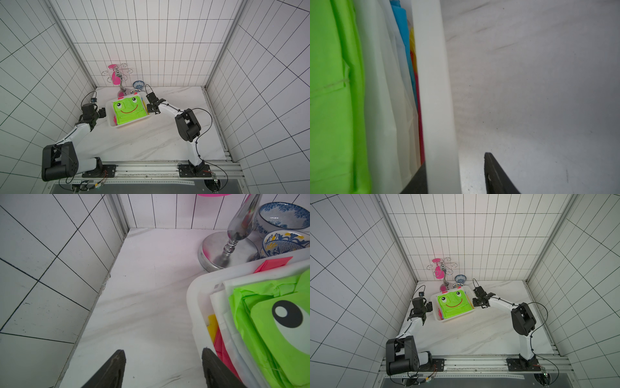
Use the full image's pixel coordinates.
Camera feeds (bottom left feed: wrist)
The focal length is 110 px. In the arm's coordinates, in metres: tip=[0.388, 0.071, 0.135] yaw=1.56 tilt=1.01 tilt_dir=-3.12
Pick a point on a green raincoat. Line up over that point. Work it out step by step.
Green raincoat: at (276, 328)
Spot straight below the gripper: (162, 356)
Offset right in the image: about 0.110 m
Offset up in the image: about 0.018 m
Image right, in the arm's axes = (cos(yaw), sin(yaw)) = (cos(1.56), sin(1.56)) = (0.011, 1.000)
Image up, in the arm's axes = (-sin(yaw), cos(yaw)) = (-1.000, 0.011)
Move = offset right * image right + offset up * image up = 0.110 * (0.011, 1.000) + 0.018 * (-1.000, 0.011) = (-0.017, 0.110) m
Target = tip + move = (0.388, 0.071) + (-0.017, 0.110) = (0.371, 0.181) m
Distance to move = sqrt((-0.017)^2 + 0.110^2) = 0.111 m
Lined up already (within 0.02 m)? 0.111 >= 0.02, so no
